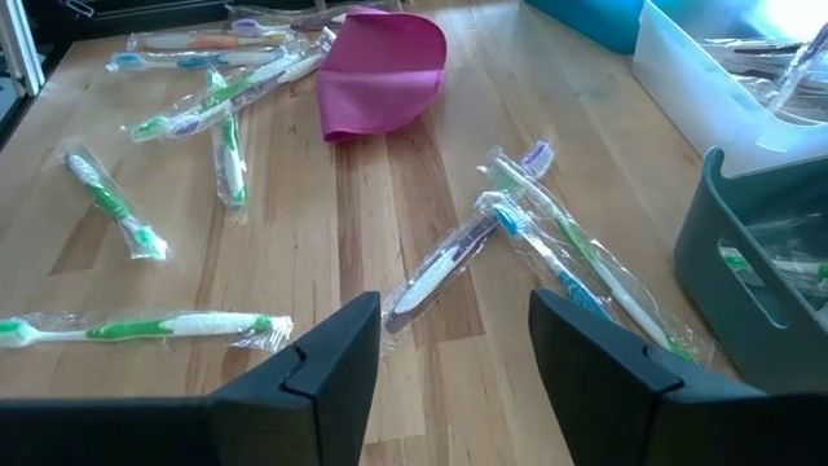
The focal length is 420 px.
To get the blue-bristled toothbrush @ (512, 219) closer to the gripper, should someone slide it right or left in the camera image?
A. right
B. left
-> B
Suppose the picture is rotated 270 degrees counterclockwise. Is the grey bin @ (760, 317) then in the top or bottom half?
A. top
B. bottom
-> B
